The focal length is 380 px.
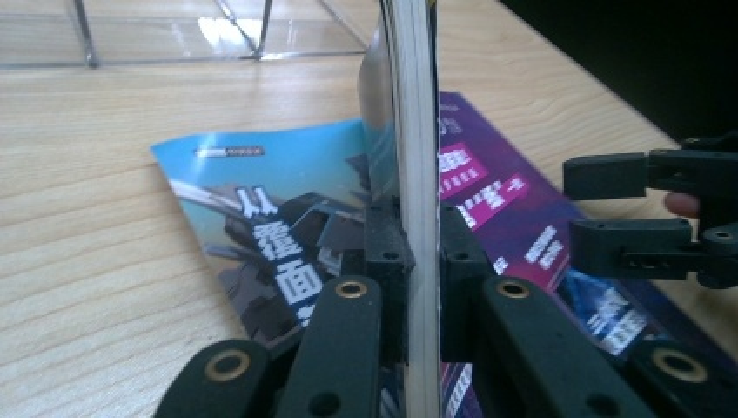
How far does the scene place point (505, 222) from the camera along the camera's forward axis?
18.2 cm

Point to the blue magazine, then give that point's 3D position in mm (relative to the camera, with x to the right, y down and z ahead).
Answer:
[261, 201], at (-38, -3, 133)

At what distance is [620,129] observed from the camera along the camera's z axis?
1.053ft

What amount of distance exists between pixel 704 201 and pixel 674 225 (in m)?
0.058

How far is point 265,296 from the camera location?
10.9cm

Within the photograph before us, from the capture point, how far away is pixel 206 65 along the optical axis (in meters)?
0.197

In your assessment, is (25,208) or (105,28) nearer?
(25,208)

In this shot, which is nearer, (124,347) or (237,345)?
(237,345)

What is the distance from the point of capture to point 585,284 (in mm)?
172

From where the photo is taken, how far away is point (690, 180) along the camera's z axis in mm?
182

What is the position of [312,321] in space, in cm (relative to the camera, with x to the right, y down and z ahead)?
(-0.9, 1.9, 6.3)

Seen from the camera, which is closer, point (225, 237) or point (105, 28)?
point (225, 237)

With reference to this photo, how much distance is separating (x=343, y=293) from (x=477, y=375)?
1.22 inches

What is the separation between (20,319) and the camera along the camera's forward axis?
104 mm

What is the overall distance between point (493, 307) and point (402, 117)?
42mm

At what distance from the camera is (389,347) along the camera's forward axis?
7.6cm

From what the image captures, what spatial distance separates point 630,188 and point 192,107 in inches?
9.03

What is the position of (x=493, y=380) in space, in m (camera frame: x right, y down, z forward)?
(0.022, 0.031, 0.067)
